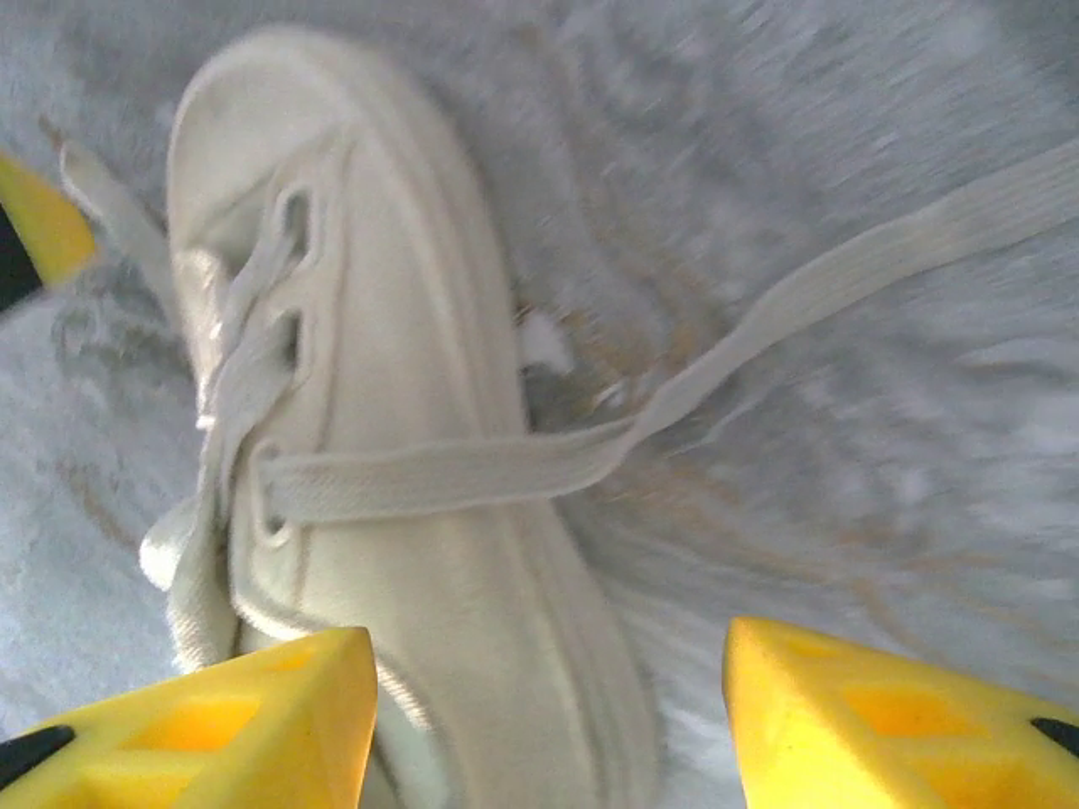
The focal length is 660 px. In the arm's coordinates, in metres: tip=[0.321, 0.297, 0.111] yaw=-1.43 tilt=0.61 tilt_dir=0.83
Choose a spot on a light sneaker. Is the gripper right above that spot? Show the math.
Light sneaker: pixel (376, 481)
Where the gripper would land: (688, 536)
Error right in the image ≈ -0.045 m
Error up in the image ≈ 0.022 m
Image right, in the arm's axes = (cos(yaw), sin(yaw)) = (cos(-1.43), sin(-1.43)) = (0.140, -0.990)
Image up, in the arm's axes = (-sin(yaw), cos(yaw)) = (0.990, 0.140)
Move = error right * image right + error up * image up = -0.045 * (0.140, -0.990) + 0.022 * (0.990, 0.140) = (0.015, 0.048) m
Goal = tip + move = (0.321, 0.297) + (0.015, 0.048) = (0.336, 0.345) m
Length of the move = sqrt(0.015^2 + 0.048^2) = 0.050 m
Lined up (within 0.02 m)? 0.050 >= 0.02, so no
